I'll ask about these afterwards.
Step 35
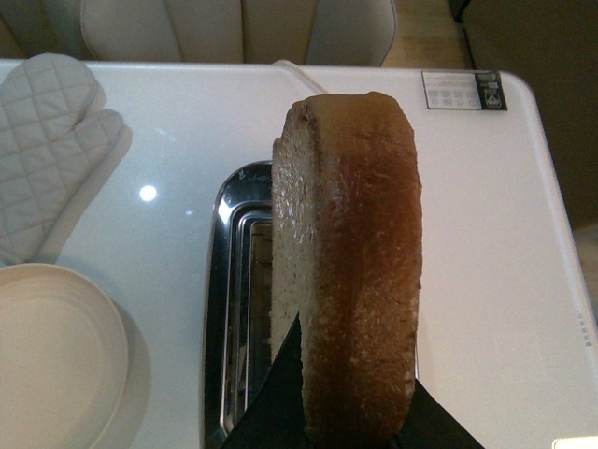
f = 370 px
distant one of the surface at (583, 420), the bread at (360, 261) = The surface at (583, 420).
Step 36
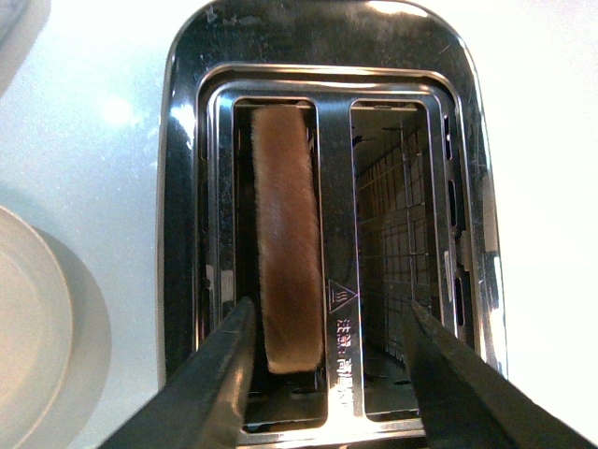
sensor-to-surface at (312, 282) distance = 6.1 inches.
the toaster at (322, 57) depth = 6.6 inches.
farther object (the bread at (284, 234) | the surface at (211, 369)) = The bread at (284, 234).
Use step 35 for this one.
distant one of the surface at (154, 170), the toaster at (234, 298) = The surface at (154, 170).
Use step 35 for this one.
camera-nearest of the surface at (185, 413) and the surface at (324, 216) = The surface at (324, 216).
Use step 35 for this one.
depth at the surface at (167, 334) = 16.9 inches.
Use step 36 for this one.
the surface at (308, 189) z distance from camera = 6.3 inches.
